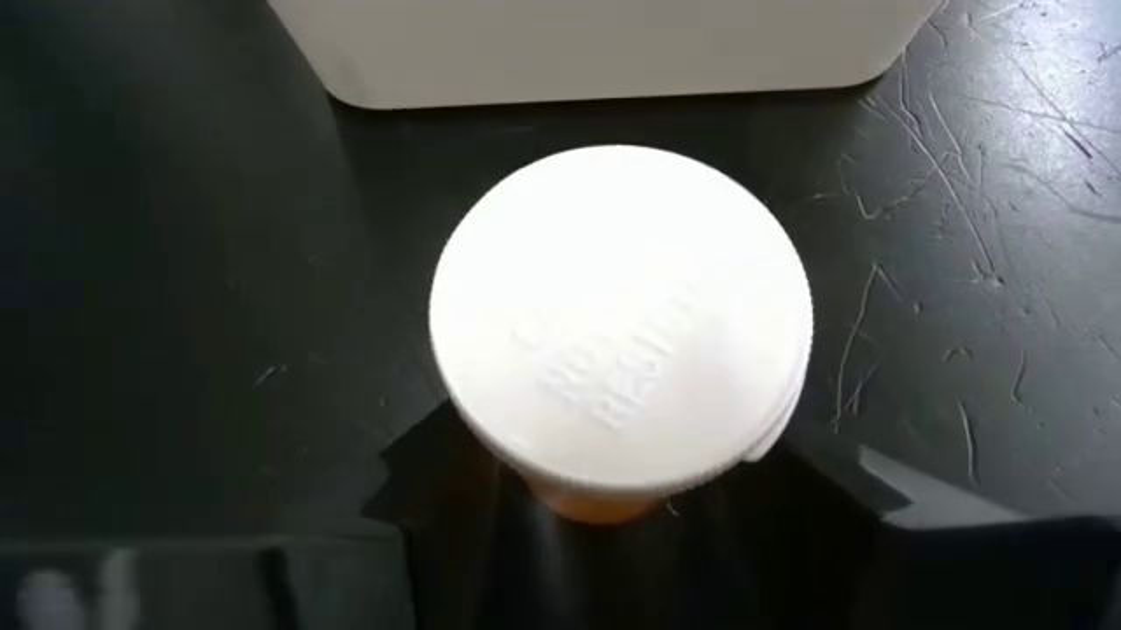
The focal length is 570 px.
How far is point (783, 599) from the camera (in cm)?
7.8
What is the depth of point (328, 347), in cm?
13.4
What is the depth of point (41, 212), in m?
0.16
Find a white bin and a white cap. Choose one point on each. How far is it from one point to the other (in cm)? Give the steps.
White bin: pixel (403, 53), depth ≈ 14.1 cm
White cap: pixel (620, 308), depth ≈ 6.8 cm
Offset across the image ≈ 7.8 cm
Depth offset = 14.1 − 6.8 = 7.3 cm
Distance = √(offset across the image² + depth offset²) = √(7.8² + 7.3²) = 10.7 cm
